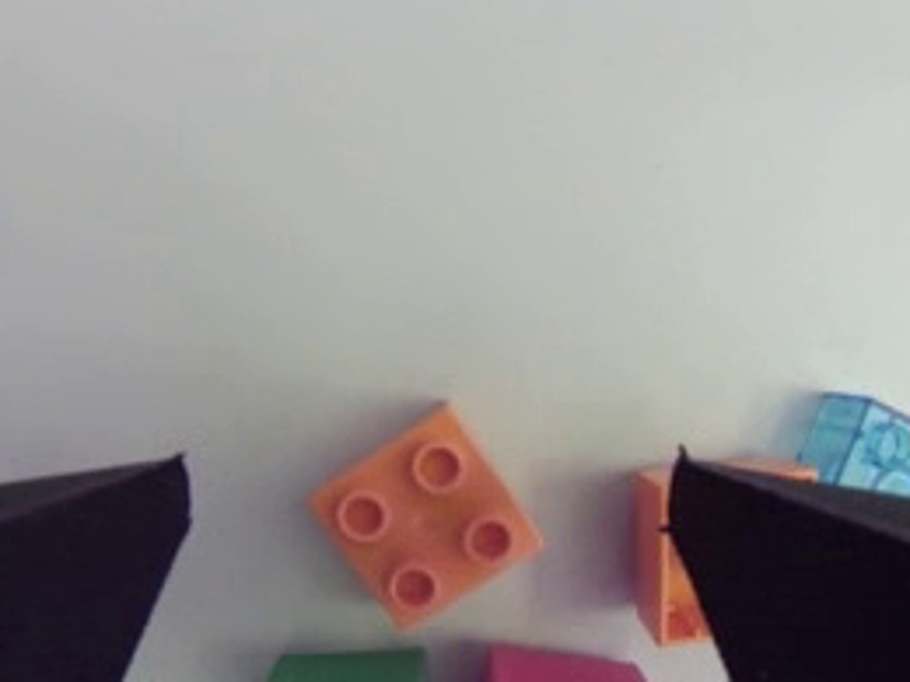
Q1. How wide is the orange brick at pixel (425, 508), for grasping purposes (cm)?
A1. 3.2

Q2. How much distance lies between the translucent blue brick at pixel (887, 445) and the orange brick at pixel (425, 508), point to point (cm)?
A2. 9.1

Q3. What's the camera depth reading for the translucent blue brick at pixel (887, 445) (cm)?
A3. 13.4

